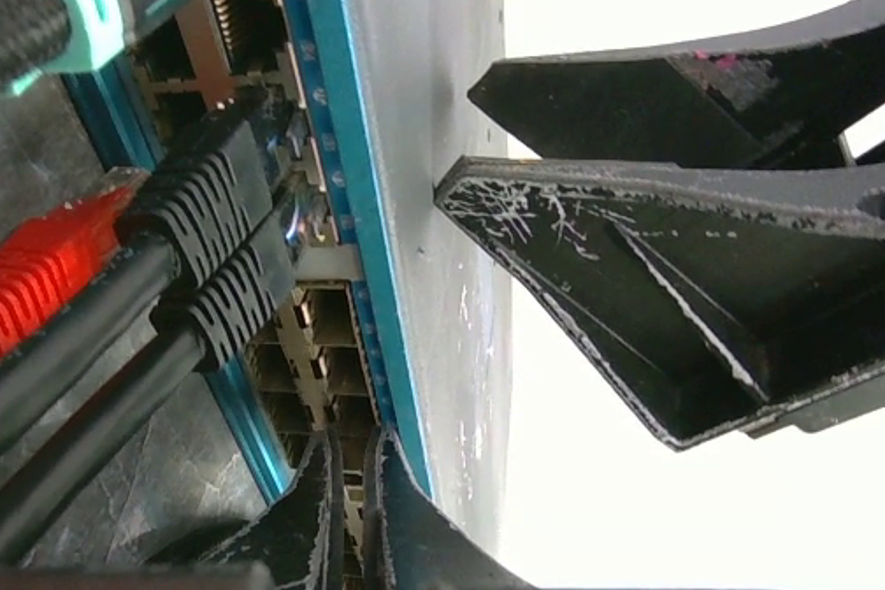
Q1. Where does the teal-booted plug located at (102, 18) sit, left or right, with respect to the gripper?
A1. Left.

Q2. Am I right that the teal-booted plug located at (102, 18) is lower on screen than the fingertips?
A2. No.

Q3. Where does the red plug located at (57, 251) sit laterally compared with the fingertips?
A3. Left 3.5 centimeters.

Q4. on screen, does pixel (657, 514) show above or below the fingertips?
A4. Below.

